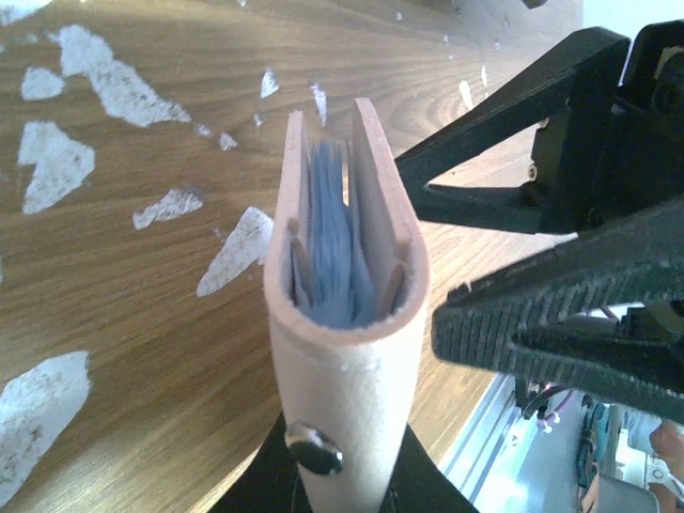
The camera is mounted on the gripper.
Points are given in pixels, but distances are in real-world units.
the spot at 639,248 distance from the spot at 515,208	76 millimetres
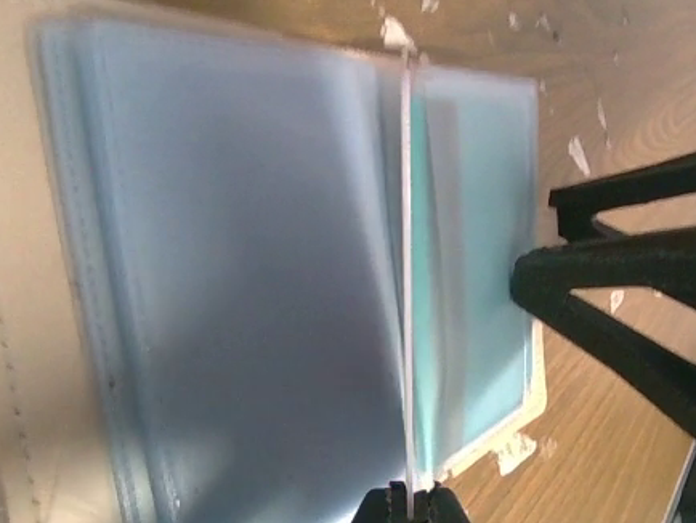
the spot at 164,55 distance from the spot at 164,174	18 millimetres
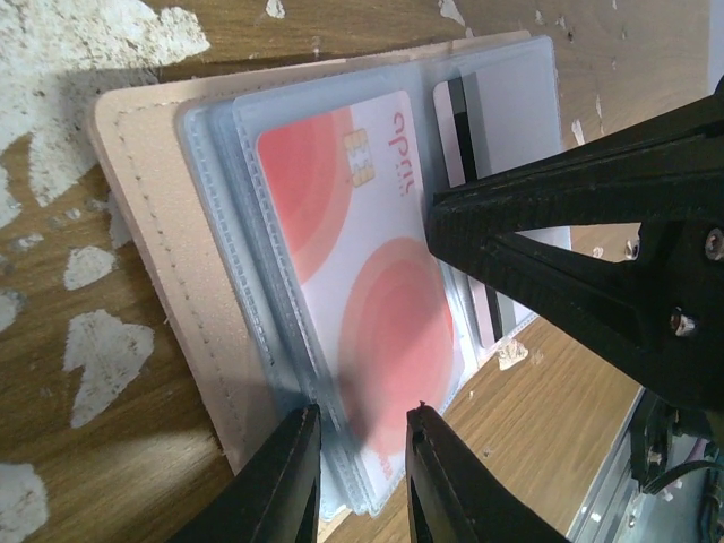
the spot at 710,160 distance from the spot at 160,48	104 millimetres
